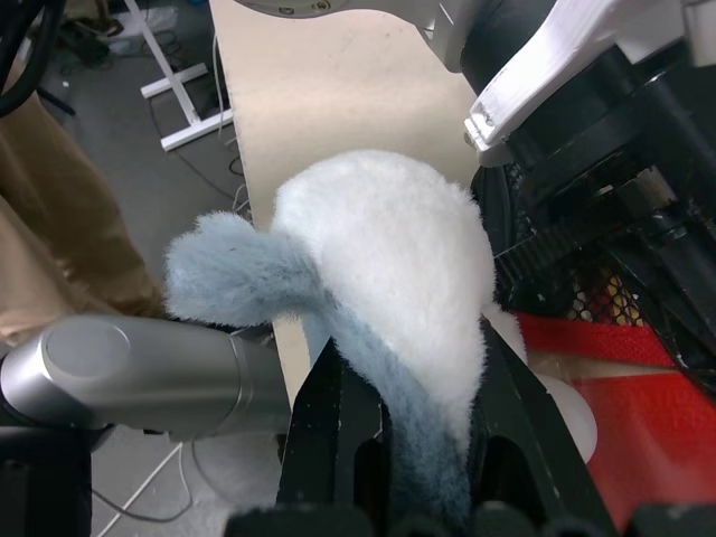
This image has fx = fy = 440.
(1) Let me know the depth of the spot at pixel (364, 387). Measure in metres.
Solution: 0.066 metres
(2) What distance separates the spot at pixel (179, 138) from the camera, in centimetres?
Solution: 140.8 centimetres
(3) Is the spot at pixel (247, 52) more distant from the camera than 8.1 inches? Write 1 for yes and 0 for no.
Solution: 1
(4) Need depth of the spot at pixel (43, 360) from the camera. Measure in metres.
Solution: 0.287 metres
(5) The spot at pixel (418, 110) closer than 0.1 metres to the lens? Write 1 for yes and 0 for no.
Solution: 0
